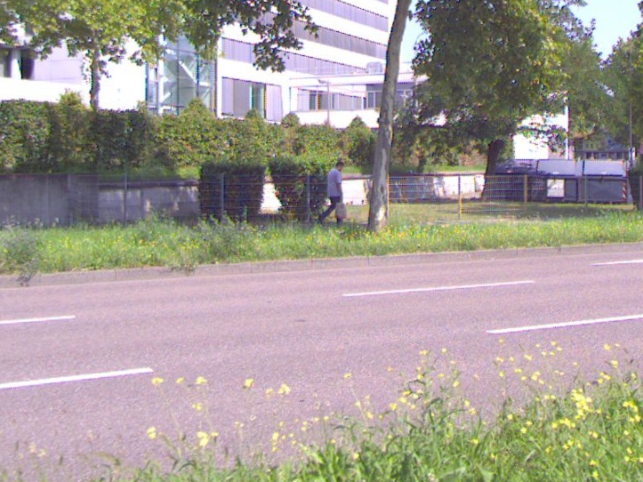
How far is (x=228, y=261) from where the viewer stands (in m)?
13.1

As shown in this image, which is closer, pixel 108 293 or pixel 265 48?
pixel 108 293

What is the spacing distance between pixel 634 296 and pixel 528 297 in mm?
1136

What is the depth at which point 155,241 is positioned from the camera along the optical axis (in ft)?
43.6

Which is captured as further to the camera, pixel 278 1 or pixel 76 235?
pixel 278 1

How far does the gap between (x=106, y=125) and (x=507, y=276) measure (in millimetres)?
16774

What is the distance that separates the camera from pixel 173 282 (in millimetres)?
11151

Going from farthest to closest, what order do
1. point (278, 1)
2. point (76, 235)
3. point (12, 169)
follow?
point (12, 169) > point (278, 1) > point (76, 235)

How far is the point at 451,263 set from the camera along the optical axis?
1288cm

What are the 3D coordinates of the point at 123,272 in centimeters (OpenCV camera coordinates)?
(-273, 40, 1239)

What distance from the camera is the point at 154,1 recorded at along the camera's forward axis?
37124 mm

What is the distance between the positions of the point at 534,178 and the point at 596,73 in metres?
7.38

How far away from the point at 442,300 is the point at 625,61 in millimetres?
51825

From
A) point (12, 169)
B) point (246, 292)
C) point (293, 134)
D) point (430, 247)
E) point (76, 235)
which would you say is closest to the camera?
point (246, 292)

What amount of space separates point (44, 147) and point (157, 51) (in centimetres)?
1749

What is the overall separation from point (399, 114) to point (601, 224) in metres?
21.4

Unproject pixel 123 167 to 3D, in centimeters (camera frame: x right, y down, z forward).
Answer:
(-564, -205, 2525)

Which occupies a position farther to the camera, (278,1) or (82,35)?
(82,35)

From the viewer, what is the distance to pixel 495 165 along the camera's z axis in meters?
41.1

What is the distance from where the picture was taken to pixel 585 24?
3497 cm

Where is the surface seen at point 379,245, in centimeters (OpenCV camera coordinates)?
(97, 5, 1442)

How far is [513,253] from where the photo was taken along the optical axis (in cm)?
1433

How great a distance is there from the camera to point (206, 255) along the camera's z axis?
513 inches
